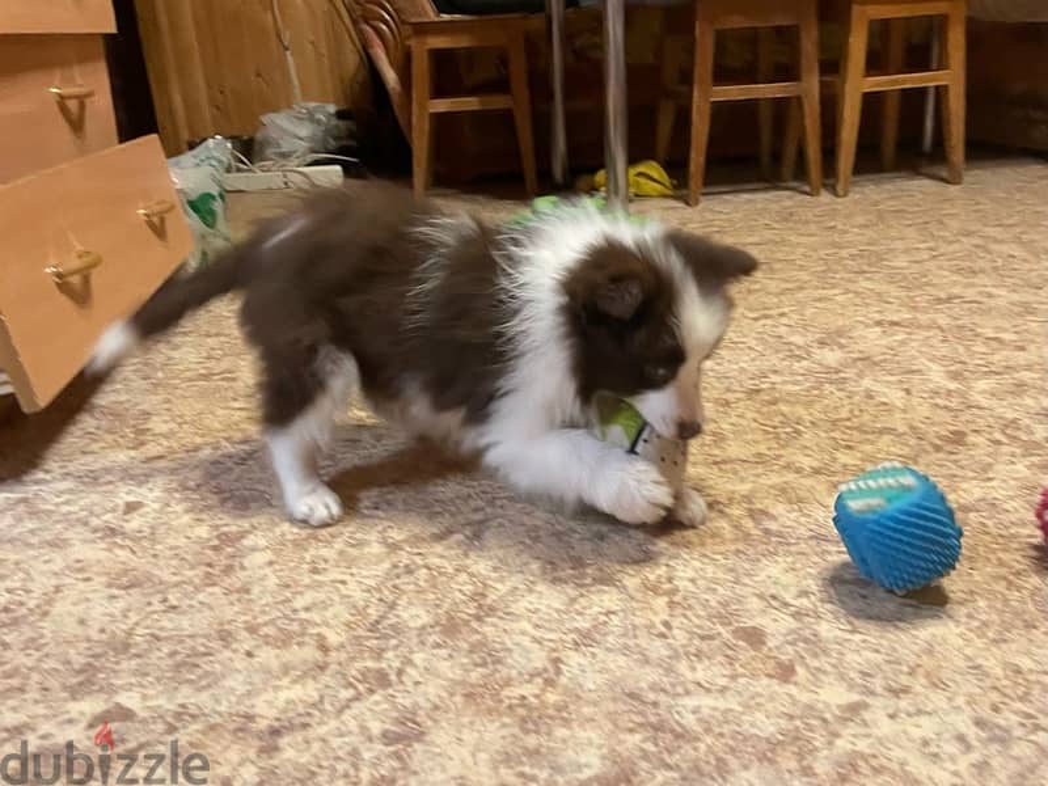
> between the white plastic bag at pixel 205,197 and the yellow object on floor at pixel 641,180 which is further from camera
yellow object on floor
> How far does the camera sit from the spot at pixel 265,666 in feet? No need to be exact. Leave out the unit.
4
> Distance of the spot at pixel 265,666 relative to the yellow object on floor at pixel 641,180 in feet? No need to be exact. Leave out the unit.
6
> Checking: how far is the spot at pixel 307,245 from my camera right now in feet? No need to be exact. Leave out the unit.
5
